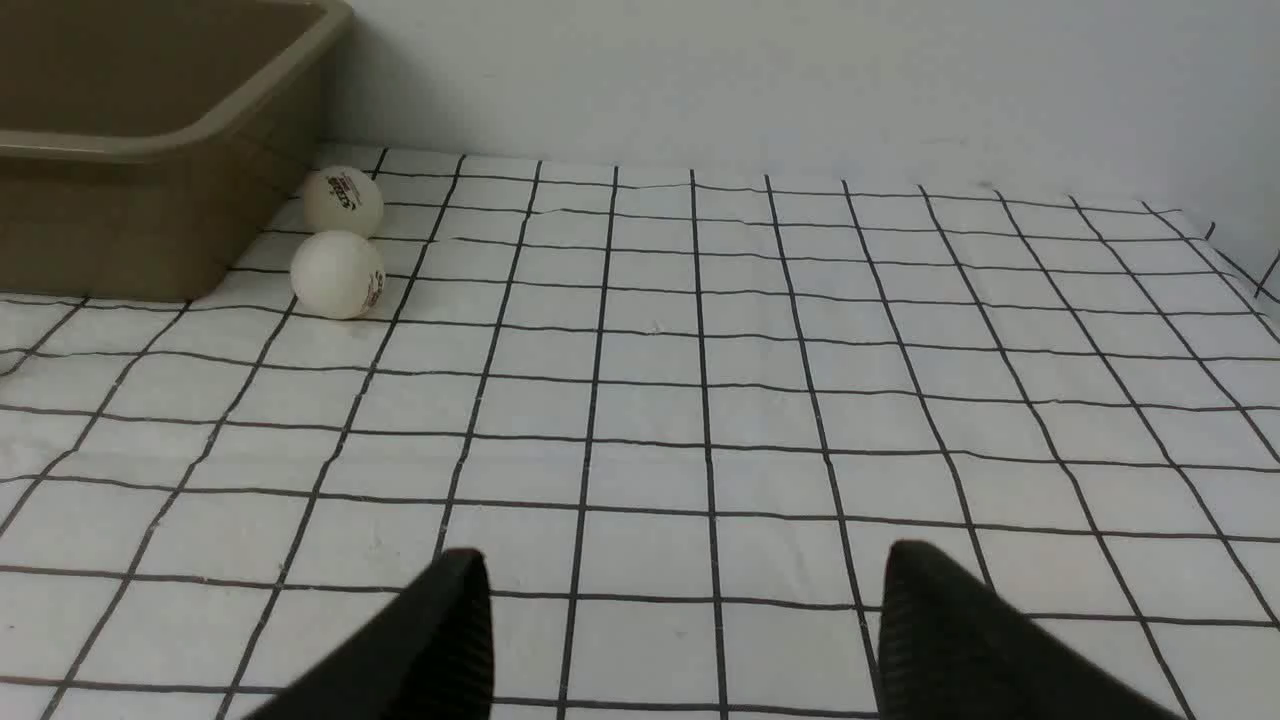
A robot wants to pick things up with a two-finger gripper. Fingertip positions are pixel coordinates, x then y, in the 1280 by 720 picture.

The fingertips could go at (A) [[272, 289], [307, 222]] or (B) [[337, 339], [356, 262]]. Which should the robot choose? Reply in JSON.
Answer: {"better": "B", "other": "misses"}

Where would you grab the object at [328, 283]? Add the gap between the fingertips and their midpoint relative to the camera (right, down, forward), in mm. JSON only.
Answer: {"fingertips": [[304, 327], [389, 272]], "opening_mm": 57, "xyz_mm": [-146, -37, 426]}

